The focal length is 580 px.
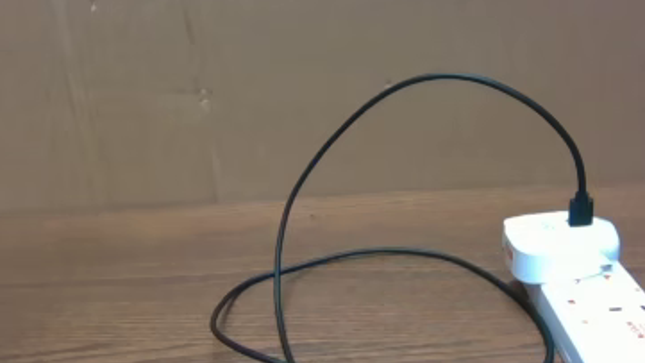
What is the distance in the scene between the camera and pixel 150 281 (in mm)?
495

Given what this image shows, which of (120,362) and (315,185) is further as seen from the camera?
(315,185)

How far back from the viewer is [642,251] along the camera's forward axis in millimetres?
481

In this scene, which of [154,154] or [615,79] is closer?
[615,79]

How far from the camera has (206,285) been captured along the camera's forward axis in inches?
19.06

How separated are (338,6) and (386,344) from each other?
0.331 meters

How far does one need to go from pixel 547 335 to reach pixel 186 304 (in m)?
0.265

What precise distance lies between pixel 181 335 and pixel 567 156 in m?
0.421

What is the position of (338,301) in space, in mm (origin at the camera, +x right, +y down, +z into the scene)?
(12, 93, 448)

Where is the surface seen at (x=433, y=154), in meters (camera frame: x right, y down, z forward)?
(0.112, -0.027, 0.617)

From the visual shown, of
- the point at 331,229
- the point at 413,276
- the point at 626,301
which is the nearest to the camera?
the point at 626,301

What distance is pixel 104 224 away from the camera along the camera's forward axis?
2.030ft

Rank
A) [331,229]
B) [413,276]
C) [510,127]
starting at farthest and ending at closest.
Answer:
[510,127]
[331,229]
[413,276]

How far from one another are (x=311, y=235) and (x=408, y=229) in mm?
90

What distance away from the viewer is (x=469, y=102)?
59.7 cm

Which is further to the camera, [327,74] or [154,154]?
[154,154]

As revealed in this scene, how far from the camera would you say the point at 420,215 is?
572mm

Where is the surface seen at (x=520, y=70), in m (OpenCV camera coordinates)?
(0.188, -0.105, 0.583)

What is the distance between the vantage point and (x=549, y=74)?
58.3cm

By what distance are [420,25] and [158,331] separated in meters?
0.370

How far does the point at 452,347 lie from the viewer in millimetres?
387

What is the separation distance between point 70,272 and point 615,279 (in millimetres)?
447

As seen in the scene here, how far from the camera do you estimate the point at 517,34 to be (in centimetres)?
57.3
